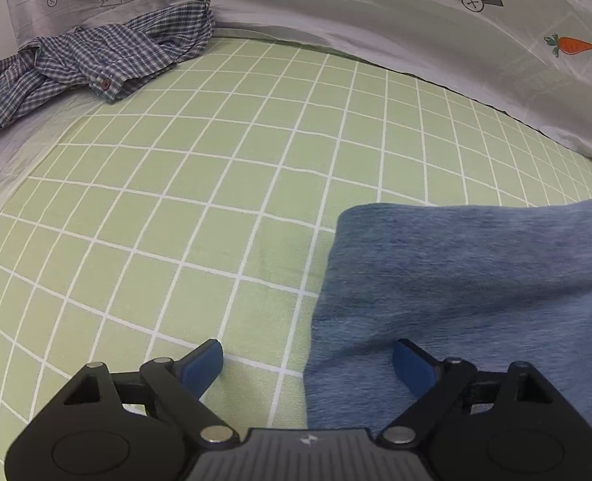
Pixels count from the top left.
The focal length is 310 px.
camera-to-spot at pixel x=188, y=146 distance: 23.7 cm
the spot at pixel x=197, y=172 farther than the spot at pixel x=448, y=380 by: 14.5 cm
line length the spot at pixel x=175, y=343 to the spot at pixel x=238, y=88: 25.0 cm
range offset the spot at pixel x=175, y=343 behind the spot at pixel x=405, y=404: 2.1 cm
